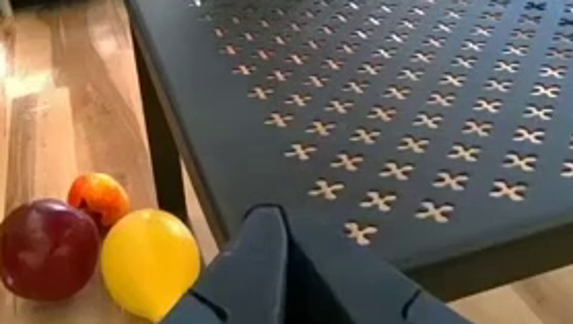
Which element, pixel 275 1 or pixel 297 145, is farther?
pixel 275 1

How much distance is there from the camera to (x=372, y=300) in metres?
0.07

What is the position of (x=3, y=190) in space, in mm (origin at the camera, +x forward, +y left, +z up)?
(408, 178, -18)

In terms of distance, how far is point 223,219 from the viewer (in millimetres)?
139

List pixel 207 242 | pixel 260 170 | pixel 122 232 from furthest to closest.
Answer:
1. pixel 207 242
2. pixel 122 232
3. pixel 260 170

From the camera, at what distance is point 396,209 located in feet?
0.45

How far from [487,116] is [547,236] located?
0.135ft

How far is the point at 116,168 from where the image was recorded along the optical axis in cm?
42.3

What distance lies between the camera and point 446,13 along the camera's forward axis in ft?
0.72

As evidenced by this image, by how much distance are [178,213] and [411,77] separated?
0.675ft

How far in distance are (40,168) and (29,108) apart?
9.4 centimetres

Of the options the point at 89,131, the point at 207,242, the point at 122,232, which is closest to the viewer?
the point at 122,232

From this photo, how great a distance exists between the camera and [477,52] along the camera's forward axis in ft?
0.63

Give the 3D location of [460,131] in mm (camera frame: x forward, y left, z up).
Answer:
(160, -40, 7)

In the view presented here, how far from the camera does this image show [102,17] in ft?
2.14

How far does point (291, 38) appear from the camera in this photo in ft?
0.69

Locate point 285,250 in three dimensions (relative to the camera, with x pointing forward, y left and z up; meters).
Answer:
(0.089, 0.000, -0.012)

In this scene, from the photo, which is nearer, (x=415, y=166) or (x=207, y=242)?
(x=415, y=166)

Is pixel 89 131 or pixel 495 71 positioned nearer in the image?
pixel 495 71

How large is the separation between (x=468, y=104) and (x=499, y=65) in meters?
0.02

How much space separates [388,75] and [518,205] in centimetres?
6.1

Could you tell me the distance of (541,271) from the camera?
136mm
